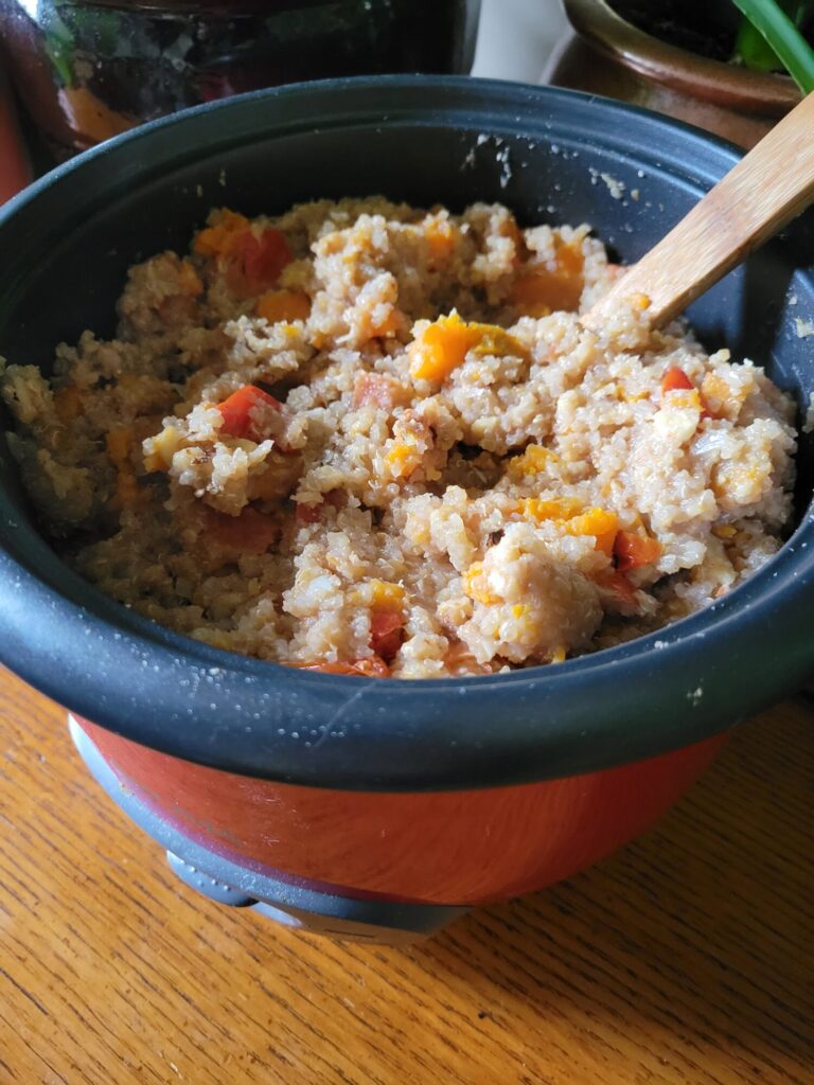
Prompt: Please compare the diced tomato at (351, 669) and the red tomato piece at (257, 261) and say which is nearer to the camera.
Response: The diced tomato

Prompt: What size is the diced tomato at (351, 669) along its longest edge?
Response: 21 mm

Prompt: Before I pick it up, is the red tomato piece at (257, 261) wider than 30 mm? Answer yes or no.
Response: No

